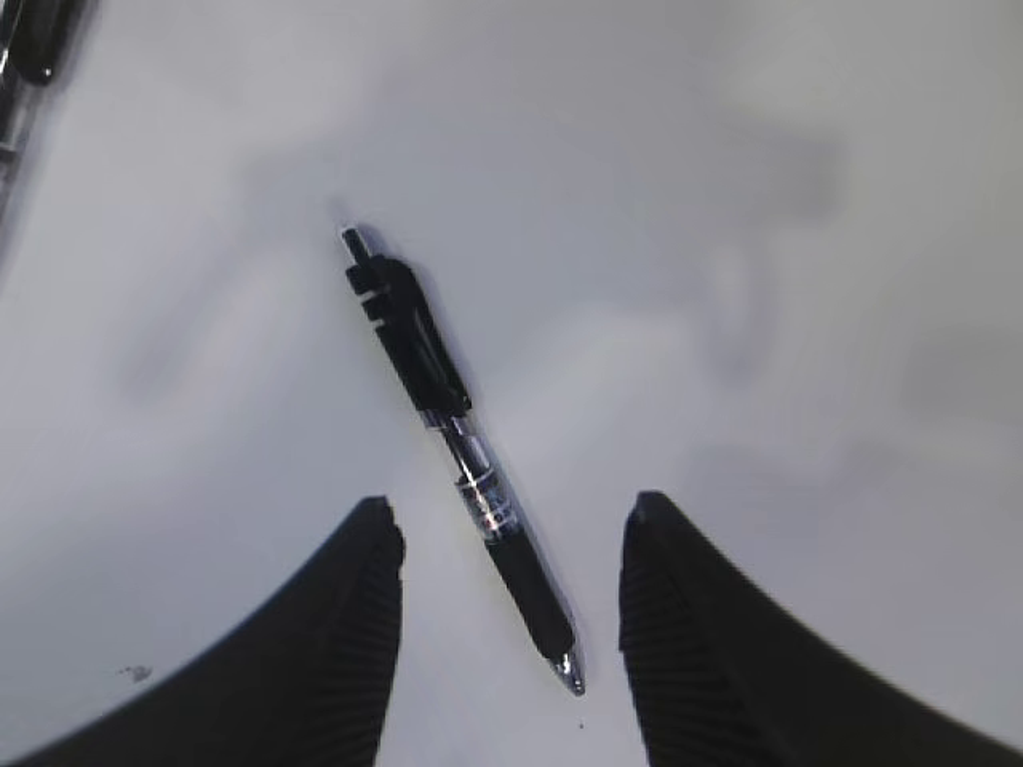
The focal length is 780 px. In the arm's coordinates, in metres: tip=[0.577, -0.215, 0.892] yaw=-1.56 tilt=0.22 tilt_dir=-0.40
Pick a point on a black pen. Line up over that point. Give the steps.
Black pen: at (381, 280)
Spot straight below the gripper: (468, 362)
Offset right in the picture: about -0.024 m
Offset up in the picture: about 0.024 m
Picture right, in the arm's axes = (cos(yaw), sin(yaw)) = (cos(-1.56), sin(-1.56)) = (0.011, -1.000)
Picture up, in the arm's axes = (-sin(yaw), cos(yaw)) = (1.000, 0.011)
Move = offset right * picture right + offset up * picture up = -0.024 * (0.011, -1.000) + 0.024 * (1.000, 0.011) = (0.024, 0.024) m
Target = tip + move = (0.577, -0.215) + (0.024, 0.024) = (0.601, -0.191) m
Length of the move = sqrt(0.024^2 + 0.024^2) = 0.034 m
Lined up to begin with (within 0.02 m)? 0.034 >= 0.02, so no
